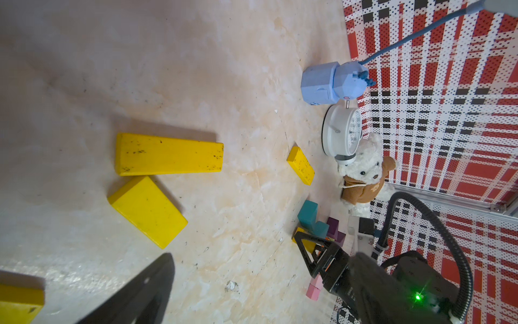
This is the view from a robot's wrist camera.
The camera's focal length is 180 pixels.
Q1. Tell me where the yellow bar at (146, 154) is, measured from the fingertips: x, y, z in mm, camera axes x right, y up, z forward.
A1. (-91, 55, 49)

